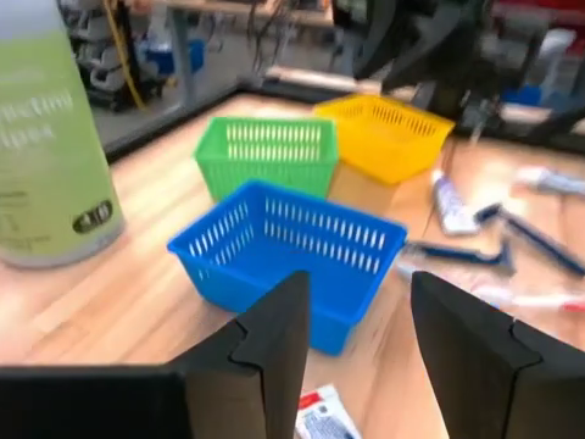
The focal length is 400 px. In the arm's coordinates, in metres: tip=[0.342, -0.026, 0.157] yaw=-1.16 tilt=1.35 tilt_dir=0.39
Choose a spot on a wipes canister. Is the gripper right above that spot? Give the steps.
Wipes canister: pixel (18, 128)
Where the gripper would land: below the picture
Offset right in the picture ≈ -0.224 m
Offset up in the picture ≈ 0.183 m
Picture right, in the arm's axes = (cos(yaw), sin(yaw)) = (cos(-1.16), sin(-1.16)) = (0.399, -0.917)
Picture up, in the arm's axes = (-sin(yaw), cos(yaw)) = (0.917, 0.399)
Move = offset right × picture right + offset up × picture up = -0.224 × (0.399, -0.917) + 0.183 × (0.917, 0.399) = (0.078, 0.278) m
New position = tip + move = (0.342, -0.026) + (0.078, 0.278) = (0.420, 0.252) m
Distance to move = √(0.078² + 0.278²) = 0.289 m
Lined up (within 0.02 m)? 0.289 ≥ 0.02, so no
